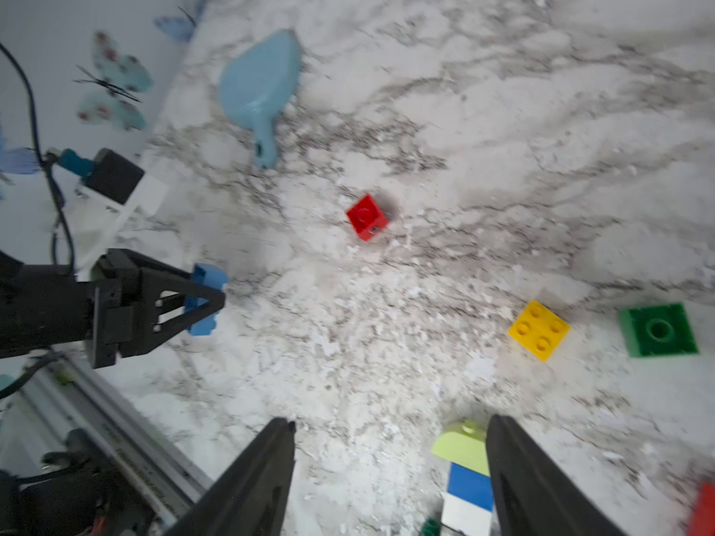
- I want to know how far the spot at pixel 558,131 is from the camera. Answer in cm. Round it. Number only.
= 26
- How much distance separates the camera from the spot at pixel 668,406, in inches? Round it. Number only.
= 7
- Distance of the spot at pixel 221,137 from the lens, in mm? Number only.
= 472
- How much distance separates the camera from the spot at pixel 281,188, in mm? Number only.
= 393
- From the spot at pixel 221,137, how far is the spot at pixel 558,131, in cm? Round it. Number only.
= 45
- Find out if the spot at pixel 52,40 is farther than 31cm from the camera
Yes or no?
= yes
